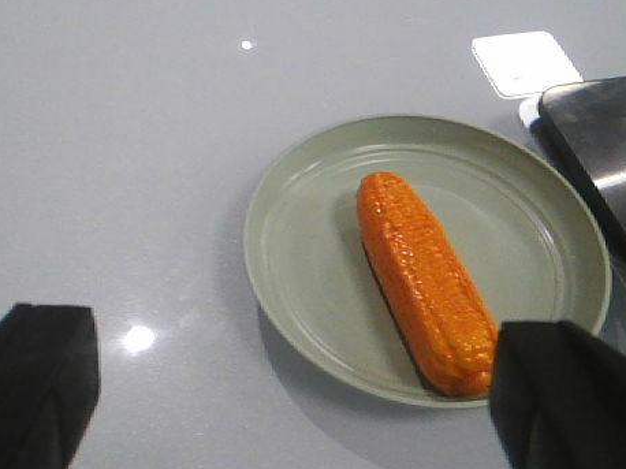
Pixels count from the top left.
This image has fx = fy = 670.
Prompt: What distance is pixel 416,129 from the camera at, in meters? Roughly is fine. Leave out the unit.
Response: 0.43

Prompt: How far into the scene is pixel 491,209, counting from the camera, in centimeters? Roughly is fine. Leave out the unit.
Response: 41

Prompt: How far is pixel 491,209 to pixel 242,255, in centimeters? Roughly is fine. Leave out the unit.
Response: 15

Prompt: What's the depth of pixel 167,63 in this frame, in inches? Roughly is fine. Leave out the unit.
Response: 20

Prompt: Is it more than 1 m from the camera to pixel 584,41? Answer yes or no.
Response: No.

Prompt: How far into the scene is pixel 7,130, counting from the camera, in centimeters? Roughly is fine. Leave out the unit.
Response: 45

